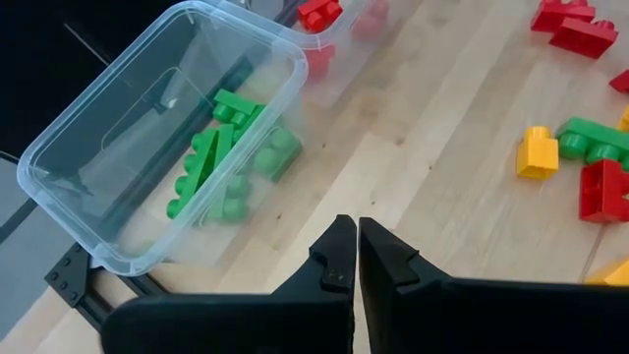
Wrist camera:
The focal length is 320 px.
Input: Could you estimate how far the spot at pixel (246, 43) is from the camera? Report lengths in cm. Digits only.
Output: 35.5
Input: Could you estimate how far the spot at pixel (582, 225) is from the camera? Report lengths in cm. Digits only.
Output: 34.7
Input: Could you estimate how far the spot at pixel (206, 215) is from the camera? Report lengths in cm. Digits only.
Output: 31.4
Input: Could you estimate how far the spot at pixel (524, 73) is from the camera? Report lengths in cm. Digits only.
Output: 42.6
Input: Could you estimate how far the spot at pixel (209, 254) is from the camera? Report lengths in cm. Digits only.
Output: 38.0
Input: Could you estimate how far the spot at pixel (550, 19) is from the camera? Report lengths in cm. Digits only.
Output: 42.6
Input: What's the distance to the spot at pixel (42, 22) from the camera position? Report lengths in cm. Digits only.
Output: 108.9
